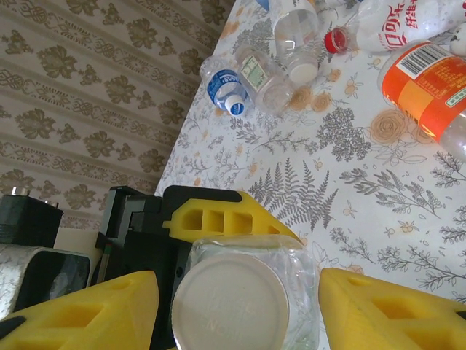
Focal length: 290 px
Which way, left or right in the camera view, would the white bottle at (295,21) need to slide to close the horizontal gap with the orange-label bottle at (424,82)?
Answer:
right
To bring the white bottle at (295,21) within the gripper's grasp, should the gripper travel toward the camera image's right side?
Answer:
yes
Moving the orange-label bottle at (424,82) and the white bottle at (295,21) only sideways so that one eclipses the other as seen from the camera, which does the eclipsing, the white bottle at (295,21) or the orange-label bottle at (424,82)?
Answer:
the orange-label bottle
Say the orange-label bottle at (424,82) is blown leftward. Does it drift toward the middle or the edge of the image?
Answer:
the middle
